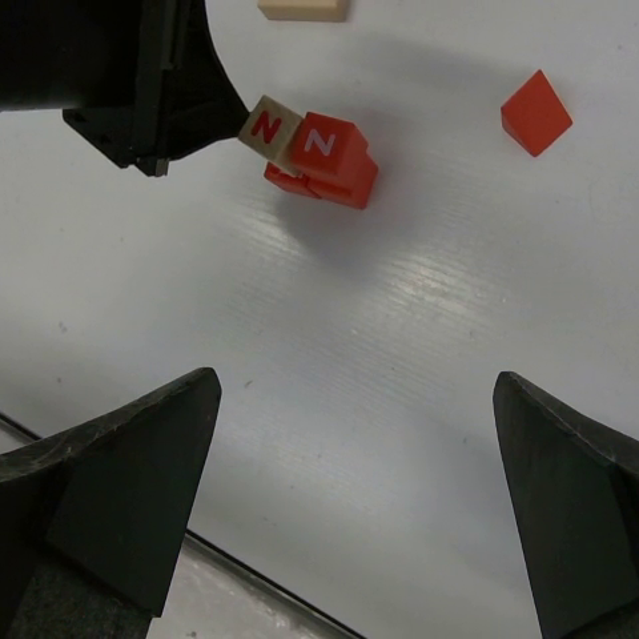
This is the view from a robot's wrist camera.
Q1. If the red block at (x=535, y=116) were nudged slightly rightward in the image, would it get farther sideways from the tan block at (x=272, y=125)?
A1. Yes.

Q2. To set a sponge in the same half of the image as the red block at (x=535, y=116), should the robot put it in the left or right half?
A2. Right.

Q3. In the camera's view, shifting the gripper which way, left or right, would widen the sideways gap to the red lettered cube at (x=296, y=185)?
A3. Right.

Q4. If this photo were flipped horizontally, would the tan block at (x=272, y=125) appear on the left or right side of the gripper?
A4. Right.

